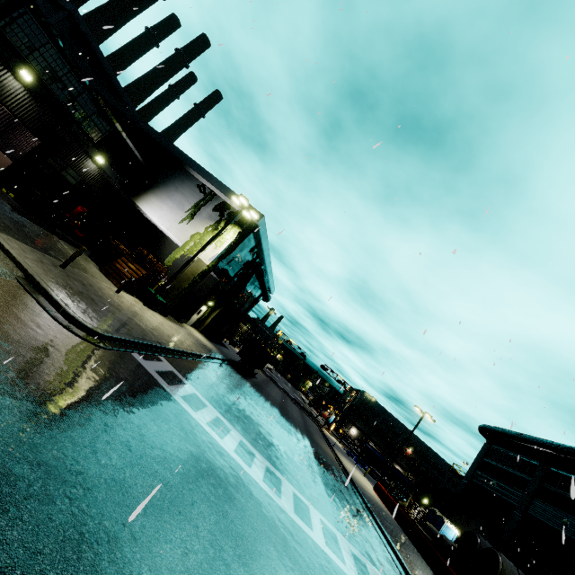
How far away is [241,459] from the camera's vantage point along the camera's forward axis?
33.1ft

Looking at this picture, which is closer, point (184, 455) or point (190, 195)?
point (184, 455)

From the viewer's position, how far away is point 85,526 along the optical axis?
387cm

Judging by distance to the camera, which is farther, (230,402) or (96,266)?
(96,266)

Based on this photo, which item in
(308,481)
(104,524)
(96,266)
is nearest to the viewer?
(104,524)

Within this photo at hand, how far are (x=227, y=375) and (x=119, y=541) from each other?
1904 centimetres

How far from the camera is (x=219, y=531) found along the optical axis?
591 centimetres

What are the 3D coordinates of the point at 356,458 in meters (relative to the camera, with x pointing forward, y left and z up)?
(42.75, -10.22, -25.45)

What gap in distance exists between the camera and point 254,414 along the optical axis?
18.1 metres

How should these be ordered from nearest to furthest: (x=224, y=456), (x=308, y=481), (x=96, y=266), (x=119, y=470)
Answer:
(x=119, y=470) → (x=224, y=456) → (x=308, y=481) → (x=96, y=266)

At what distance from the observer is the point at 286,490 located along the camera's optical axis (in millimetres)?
10961

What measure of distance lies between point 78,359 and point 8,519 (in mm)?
4738

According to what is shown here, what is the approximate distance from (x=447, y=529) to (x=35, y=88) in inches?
1875

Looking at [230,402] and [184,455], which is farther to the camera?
[230,402]

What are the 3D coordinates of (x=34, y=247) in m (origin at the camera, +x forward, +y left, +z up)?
(12.06, 10.61, 1.68)

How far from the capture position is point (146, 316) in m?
16.8

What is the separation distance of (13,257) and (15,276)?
1.05 meters

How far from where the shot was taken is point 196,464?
748cm

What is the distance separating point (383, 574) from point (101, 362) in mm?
13223

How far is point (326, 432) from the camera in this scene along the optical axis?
48625 mm

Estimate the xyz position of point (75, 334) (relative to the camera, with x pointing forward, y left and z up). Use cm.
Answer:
(837, 618, -137)

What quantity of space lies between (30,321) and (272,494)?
8825 millimetres

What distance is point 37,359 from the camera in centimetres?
609
